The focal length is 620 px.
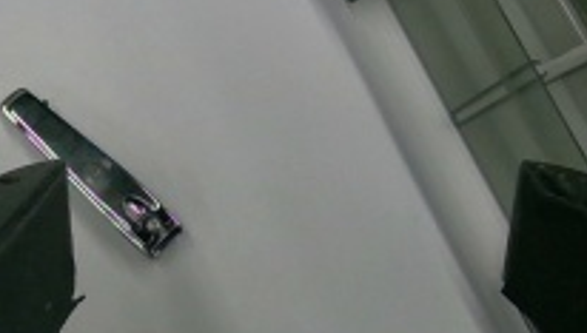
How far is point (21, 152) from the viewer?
0.157m

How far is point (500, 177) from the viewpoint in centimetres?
18.7

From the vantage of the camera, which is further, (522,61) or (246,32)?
(246,32)

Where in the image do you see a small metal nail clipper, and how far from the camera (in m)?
[92, 172], 0.151 m

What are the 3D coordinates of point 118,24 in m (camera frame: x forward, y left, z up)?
(0.174, 0.051, 0.041)

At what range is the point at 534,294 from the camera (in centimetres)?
9.4

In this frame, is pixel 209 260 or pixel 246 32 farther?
pixel 246 32

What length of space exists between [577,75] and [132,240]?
0.508 ft

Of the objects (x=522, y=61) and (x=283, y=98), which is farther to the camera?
(x=283, y=98)

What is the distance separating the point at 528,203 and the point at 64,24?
0.132m

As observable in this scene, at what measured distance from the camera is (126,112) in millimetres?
168

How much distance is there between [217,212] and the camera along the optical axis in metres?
0.168

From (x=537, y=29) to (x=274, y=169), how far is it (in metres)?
0.105

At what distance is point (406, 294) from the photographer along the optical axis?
0.582 ft

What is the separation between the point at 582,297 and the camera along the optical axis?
0.084 metres

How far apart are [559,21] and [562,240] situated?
0.501ft

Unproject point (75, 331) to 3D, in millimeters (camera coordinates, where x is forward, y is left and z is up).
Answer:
(150, 54, -41)

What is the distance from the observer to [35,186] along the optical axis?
0.086 m
